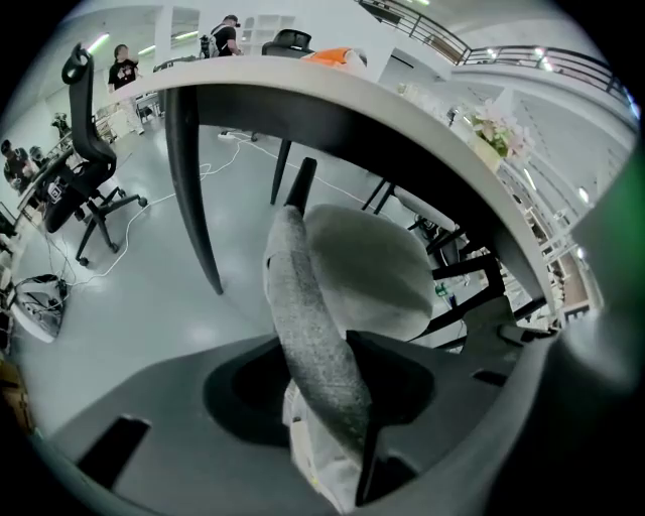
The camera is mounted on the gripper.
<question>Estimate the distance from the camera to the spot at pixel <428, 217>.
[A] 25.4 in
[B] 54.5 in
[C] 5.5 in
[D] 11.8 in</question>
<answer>[A] 25.4 in</answer>
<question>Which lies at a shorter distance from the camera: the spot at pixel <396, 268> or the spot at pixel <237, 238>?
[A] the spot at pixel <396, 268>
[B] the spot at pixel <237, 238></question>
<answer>[A] the spot at pixel <396, 268></answer>
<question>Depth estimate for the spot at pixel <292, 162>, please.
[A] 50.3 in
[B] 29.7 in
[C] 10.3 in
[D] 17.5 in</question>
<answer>[A] 50.3 in</answer>
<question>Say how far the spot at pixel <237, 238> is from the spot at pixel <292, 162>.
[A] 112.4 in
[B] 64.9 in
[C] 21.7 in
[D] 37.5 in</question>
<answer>[D] 37.5 in</answer>
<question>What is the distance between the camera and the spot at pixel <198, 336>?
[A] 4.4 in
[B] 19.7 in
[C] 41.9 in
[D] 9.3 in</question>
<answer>[B] 19.7 in</answer>
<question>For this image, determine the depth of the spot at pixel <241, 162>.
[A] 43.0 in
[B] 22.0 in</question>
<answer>[A] 43.0 in</answer>
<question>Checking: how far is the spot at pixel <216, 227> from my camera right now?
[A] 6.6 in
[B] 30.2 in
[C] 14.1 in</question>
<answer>[B] 30.2 in</answer>
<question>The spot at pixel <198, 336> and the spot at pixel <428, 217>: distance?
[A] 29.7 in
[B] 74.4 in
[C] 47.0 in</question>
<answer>[C] 47.0 in</answer>
